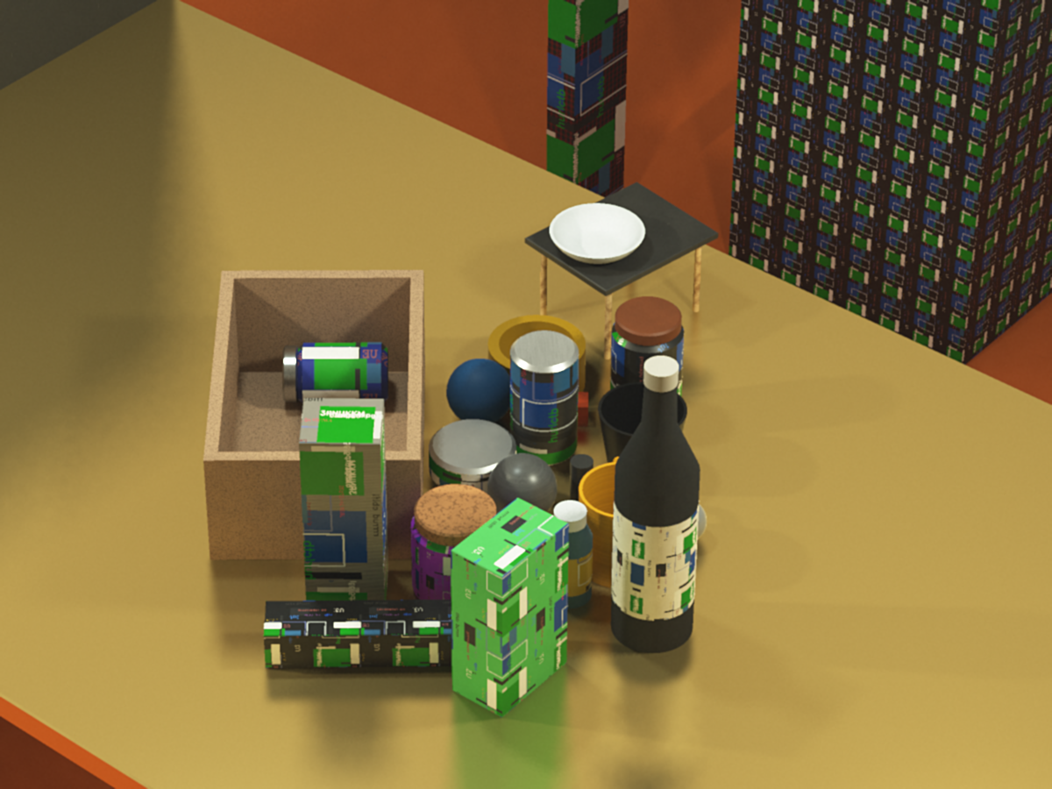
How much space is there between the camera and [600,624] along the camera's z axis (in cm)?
319.9

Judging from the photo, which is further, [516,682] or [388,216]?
[388,216]

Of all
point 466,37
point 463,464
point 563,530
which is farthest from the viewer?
point 466,37

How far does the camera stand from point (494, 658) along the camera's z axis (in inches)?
120.55

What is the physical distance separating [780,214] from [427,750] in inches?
76.08

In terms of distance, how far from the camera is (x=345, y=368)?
341.2 cm

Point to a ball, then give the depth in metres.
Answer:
[522,482], 3.270 metres

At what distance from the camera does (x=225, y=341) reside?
3341 millimetres

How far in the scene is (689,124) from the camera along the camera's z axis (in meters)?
5.258

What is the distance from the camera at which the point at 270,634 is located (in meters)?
3.125

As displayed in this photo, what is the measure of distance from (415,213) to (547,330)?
41.8 centimetres

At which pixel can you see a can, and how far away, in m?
[544,395], 3.324 m

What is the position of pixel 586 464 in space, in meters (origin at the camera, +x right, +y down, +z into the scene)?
(0.057, 0.066, 3.294)

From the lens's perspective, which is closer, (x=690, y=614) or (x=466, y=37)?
(x=690, y=614)

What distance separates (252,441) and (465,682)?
42.4 centimetres

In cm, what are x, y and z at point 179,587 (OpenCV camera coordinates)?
(-32.4, 18.1, 323.7)

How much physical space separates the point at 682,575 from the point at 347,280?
51.9cm

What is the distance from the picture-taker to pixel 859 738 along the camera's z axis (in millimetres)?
3080

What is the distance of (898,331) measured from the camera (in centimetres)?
481.8
